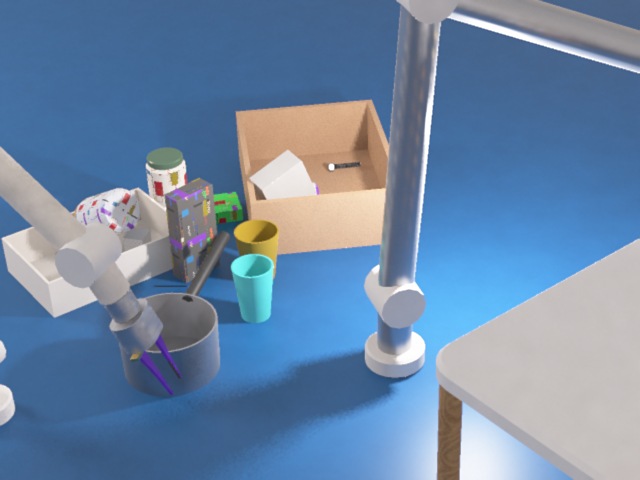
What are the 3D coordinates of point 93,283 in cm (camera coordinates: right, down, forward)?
(-31.0, 6.0, 167.5)

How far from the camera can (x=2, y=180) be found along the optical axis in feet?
5.474

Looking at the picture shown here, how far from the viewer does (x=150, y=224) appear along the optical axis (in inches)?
98.23

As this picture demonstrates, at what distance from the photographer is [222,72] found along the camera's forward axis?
3.129 metres

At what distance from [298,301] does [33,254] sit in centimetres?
54.5

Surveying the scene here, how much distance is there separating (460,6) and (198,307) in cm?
72.1

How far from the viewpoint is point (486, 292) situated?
2269 mm

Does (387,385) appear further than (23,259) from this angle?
No

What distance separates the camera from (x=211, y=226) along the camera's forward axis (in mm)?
2317

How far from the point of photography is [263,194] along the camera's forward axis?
2387mm

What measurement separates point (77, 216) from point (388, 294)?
0.722 metres

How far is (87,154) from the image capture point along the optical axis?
2.779 meters

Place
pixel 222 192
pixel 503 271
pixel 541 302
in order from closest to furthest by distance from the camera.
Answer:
1. pixel 541 302
2. pixel 503 271
3. pixel 222 192

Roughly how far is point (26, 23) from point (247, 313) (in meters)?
1.611

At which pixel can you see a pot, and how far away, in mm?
[180,332], 2175 mm

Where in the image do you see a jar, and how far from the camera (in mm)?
(110, 210), 2298 mm

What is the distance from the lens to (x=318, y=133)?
271.0 centimetres

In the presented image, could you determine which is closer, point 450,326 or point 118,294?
point 118,294

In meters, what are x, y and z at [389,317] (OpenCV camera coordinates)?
(0.114, 0.127, 1.999)
